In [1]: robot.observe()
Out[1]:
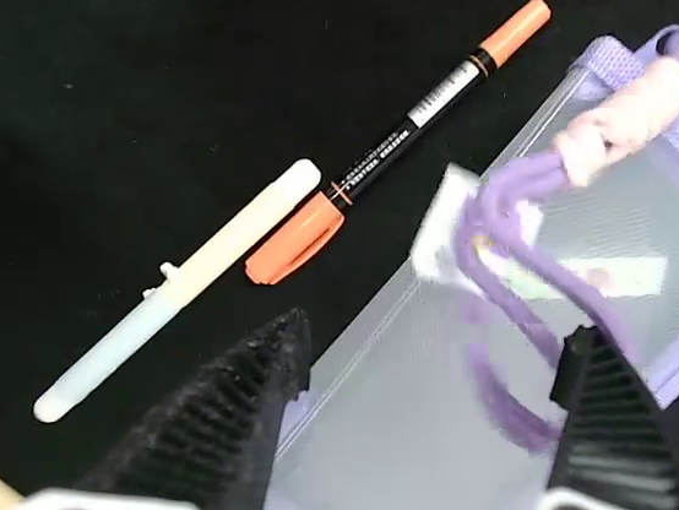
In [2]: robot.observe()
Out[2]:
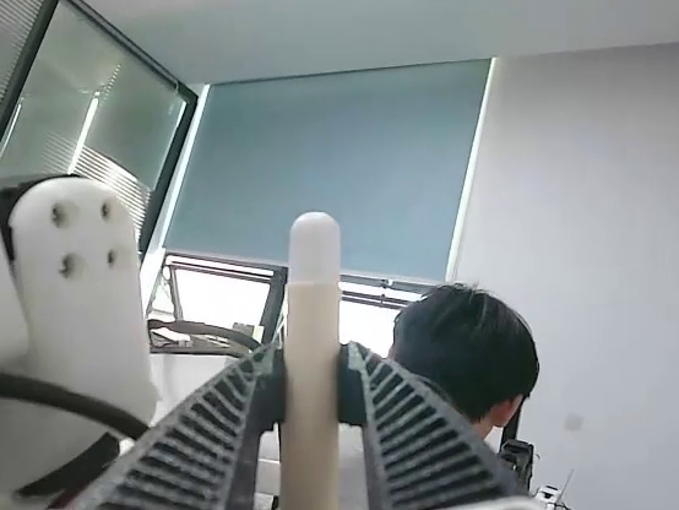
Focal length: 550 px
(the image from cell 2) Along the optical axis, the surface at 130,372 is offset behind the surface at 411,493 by 0.05 m.
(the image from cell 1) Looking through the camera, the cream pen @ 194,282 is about 0.20 m away.
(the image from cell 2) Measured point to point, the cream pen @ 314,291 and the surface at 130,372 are 0.05 m apart.
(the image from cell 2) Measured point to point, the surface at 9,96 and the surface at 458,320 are 2.72 m apart.
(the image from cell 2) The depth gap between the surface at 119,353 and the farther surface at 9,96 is 2.55 m.
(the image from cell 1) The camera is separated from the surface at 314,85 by 0.19 m.
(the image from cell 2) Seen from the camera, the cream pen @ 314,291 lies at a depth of 0.14 m.
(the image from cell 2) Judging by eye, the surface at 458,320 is 0.73 m from the camera.
